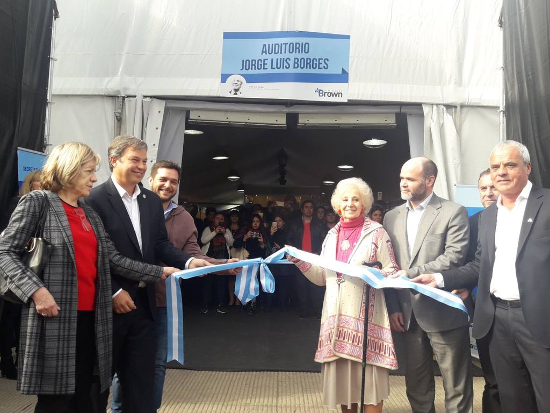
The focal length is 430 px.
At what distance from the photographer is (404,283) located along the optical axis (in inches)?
104

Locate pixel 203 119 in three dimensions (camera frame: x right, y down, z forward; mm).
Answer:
(-913, -1119, 5535)

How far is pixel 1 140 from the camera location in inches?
157

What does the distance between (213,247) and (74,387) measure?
18.2 ft

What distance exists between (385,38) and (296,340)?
4.05 m

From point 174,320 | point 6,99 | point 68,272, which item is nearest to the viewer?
point 68,272

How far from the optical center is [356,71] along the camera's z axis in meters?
5.25

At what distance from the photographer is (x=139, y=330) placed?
255 centimetres

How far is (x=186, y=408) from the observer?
11.9 ft

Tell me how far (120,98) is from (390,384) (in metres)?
4.50

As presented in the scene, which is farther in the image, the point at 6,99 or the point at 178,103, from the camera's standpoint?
the point at 178,103

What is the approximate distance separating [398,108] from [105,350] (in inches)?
176

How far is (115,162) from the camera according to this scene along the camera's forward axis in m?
2.59

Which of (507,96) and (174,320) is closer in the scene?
(174,320)

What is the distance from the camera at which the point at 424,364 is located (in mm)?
3031

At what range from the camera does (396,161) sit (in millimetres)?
9672

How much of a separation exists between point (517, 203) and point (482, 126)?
119 inches

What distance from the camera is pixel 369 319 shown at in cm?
284

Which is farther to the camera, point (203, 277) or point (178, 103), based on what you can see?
point (203, 277)

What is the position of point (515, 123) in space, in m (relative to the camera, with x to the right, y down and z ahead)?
(2.42, -0.83, 4.34)

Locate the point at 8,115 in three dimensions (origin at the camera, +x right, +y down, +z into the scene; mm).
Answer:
(-2510, -853, 4070)

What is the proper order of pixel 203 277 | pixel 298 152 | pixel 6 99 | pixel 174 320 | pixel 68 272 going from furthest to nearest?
pixel 298 152
pixel 203 277
pixel 6 99
pixel 174 320
pixel 68 272

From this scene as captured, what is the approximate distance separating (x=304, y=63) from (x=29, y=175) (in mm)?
3210
